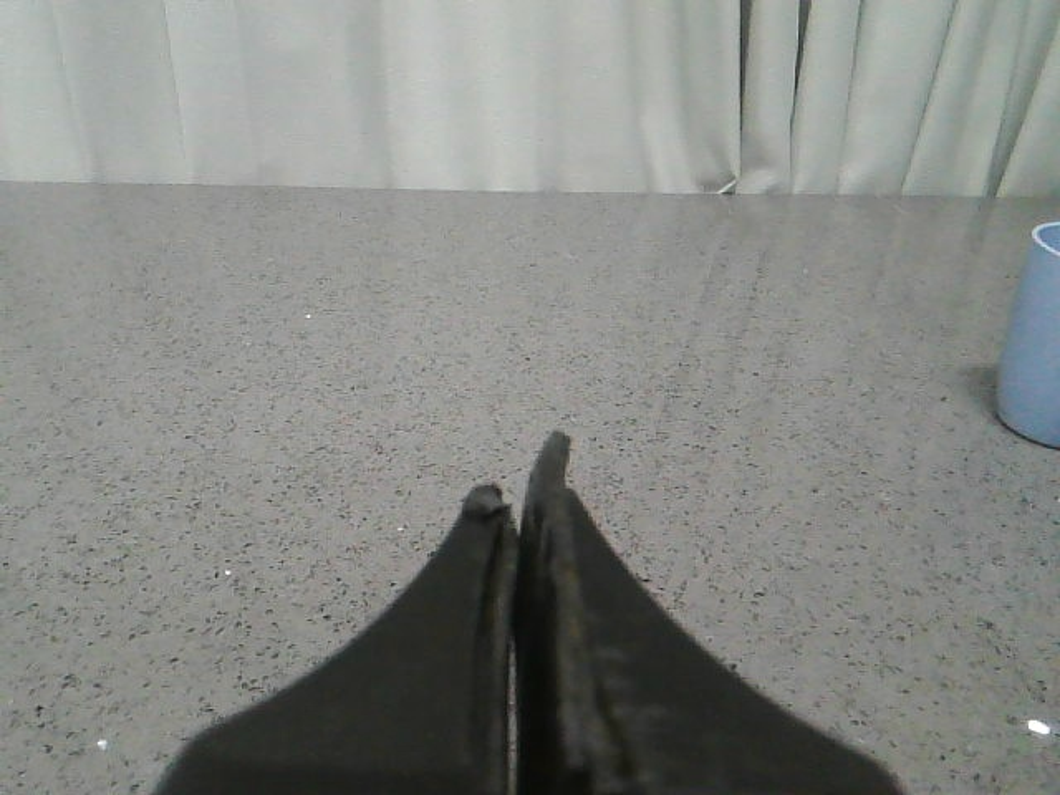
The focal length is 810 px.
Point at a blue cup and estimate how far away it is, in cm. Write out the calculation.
Position in the image: (1029, 371)
Endpoints: (1028, 254), (1028, 436)
Size in the image = 436 - 254 = 182 px
Physical size ≈ 9.9 cm
Distance from the camera = focal length × physical size / size in the image = 810 × 9.9 / 182 = 44.1 cm
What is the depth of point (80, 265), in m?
0.60
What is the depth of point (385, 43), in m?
0.73
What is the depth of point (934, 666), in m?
0.31
